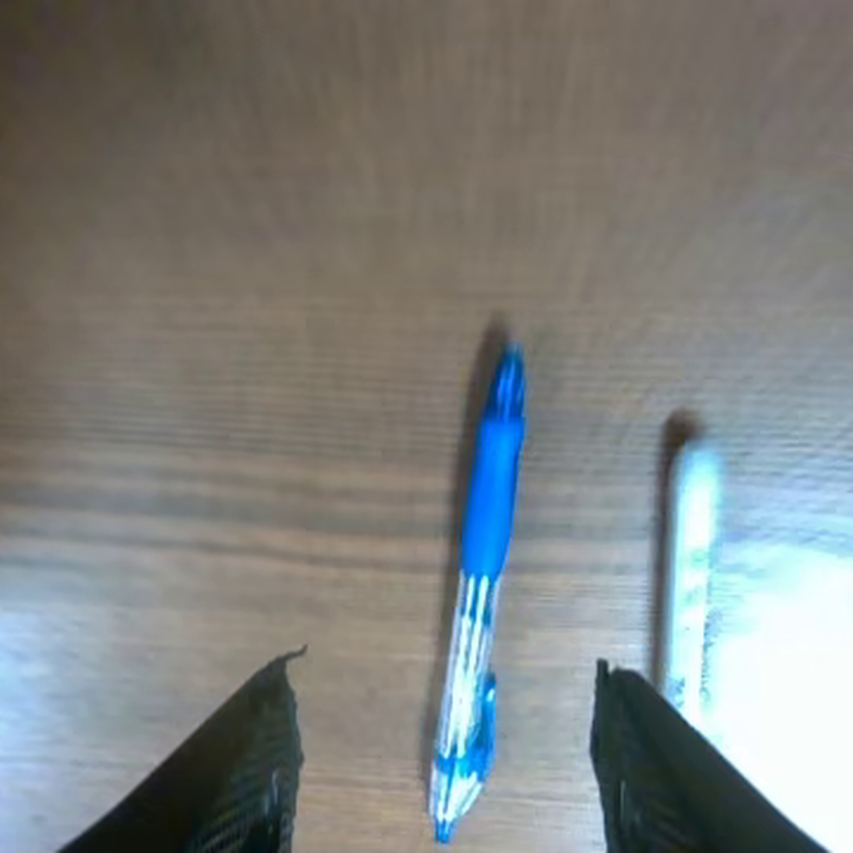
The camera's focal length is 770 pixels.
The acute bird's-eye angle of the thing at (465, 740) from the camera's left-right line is 85°.
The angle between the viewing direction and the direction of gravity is 17°.
